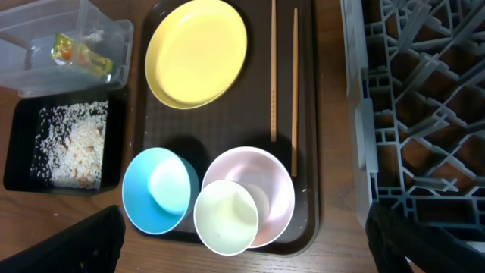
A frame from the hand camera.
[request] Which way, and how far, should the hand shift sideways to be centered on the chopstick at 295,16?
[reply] Maybe 7.7 cm to the right.
